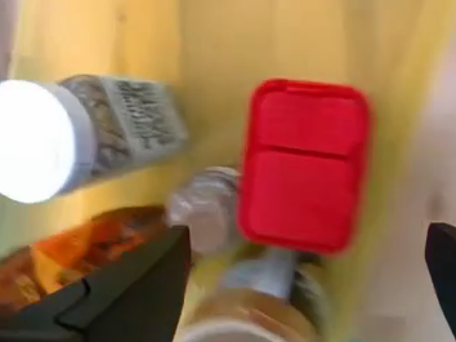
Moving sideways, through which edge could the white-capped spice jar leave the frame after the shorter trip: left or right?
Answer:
left
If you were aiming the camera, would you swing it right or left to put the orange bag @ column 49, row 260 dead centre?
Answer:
left
